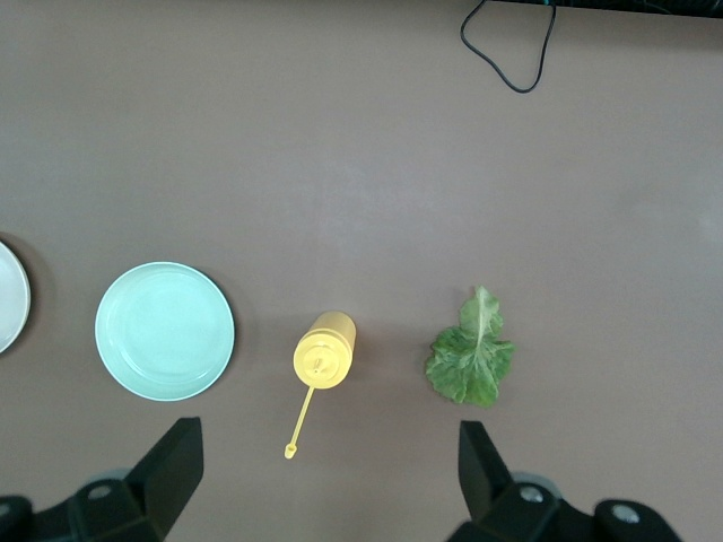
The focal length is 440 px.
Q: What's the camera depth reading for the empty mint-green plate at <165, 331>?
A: Approximately 633 mm.
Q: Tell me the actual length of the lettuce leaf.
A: About 158 mm, I think.
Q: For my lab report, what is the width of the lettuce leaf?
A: Roughly 106 mm.
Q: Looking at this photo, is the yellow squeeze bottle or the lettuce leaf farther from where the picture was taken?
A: The lettuce leaf lies farther out.
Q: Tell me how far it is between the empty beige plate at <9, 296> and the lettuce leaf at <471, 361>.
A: Roughly 674 mm in a straight line.
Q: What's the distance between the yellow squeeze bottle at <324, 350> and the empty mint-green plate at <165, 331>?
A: roughly 301 mm
